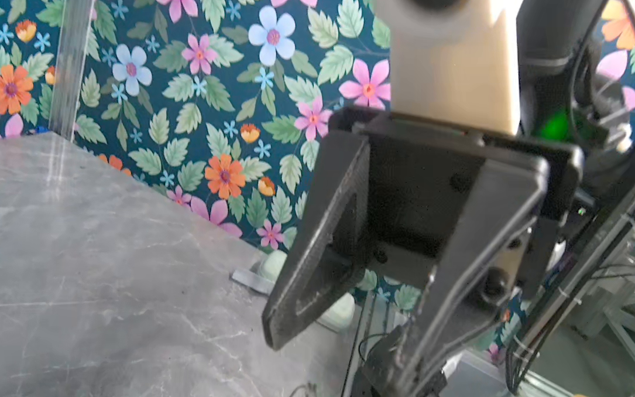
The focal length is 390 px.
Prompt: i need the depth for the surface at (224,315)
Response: 0.564 metres

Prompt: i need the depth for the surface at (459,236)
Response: 0.120 metres

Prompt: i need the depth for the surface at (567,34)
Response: 0.180 metres

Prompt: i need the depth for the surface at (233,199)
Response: 0.811 metres

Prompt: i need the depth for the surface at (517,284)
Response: 0.155 metres

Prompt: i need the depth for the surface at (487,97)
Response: 0.145 metres

